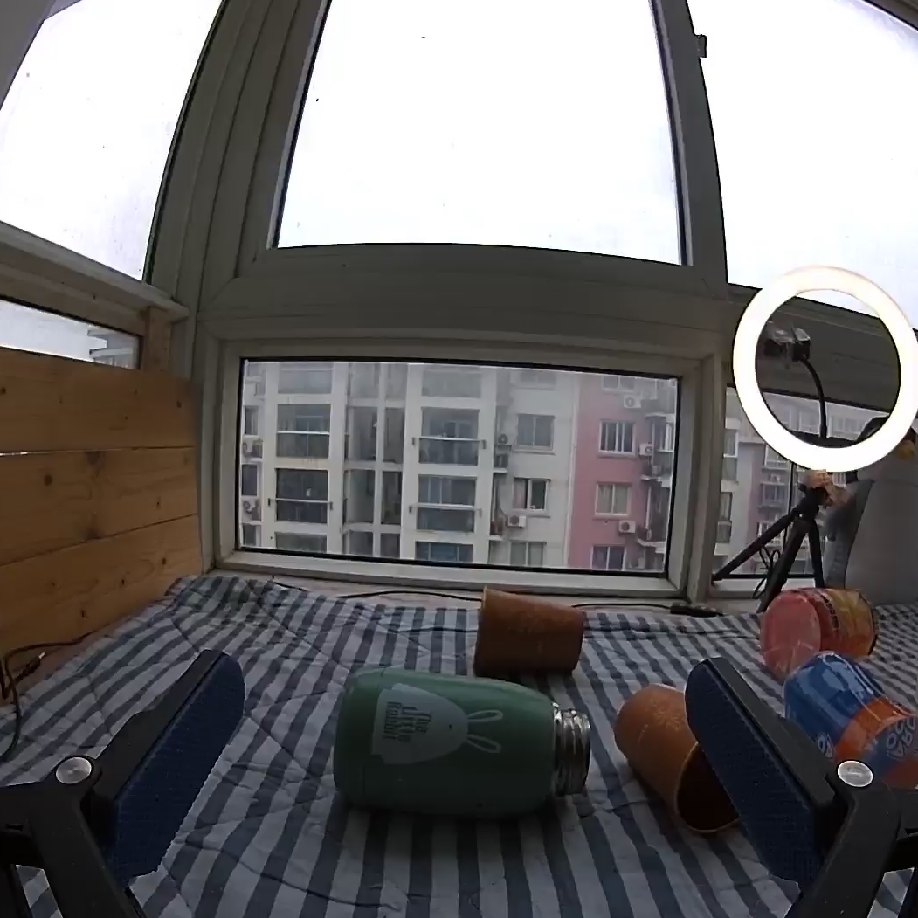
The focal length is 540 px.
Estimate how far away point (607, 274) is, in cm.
64.6
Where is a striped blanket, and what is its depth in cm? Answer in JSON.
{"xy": [586, 915], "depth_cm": 16.8}
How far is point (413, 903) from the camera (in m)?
0.18
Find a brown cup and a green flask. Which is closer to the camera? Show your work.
Brown cup: pixel (523, 635), depth ≈ 41.1 cm
Green flask: pixel (421, 741), depth ≈ 22.7 cm
Compare the depths: 22.7 < 41.1
Closer to the camera: green flask
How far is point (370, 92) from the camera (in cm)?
65.3
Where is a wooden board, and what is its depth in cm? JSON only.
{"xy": [43, 501], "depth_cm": 37.5}
